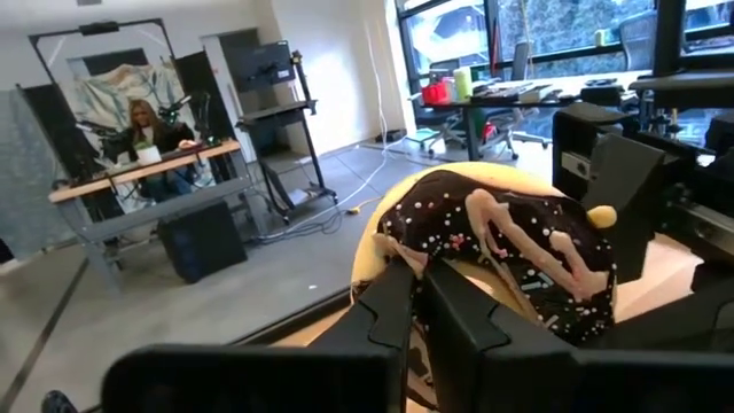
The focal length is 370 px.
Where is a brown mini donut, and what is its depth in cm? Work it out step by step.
Location: (473, 213)
Edge pixels: (370, 220), (615, 270)
Size in the image = √((615 − 370)² + (270 − 220)²) = 250 px
Physical size ≈ 7.2 cm
Distance from the camera = focal length × physical size ÷ size in the image = 370 × 7.2 ÷ 250 = 10.7 cm
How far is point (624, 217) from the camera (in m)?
0.137
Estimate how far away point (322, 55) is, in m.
5.088
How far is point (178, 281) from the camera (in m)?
2.722
